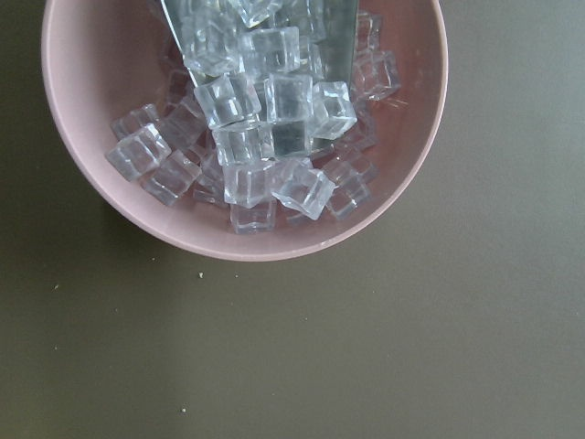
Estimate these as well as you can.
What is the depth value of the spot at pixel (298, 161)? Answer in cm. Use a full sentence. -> The range from the camera to the spot at pixel (298, 161) is 22.5 cm.
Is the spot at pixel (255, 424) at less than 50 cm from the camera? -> Yes.
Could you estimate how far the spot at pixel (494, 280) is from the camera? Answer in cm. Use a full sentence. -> In this image, the depth of the spot at pixel (494, 280) is roughly 33.3 cm.
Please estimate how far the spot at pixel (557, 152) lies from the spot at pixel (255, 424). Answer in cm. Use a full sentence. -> Measured in 3D, the distance from the spot at pixel (557, 152) to the spot at pixel (255, 424) is 31.5 cm.
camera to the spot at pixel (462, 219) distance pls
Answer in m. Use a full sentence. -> From the lens, the spot at pixel (462, 219) is about 0.328 m away.
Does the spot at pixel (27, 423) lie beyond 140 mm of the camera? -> Yes.
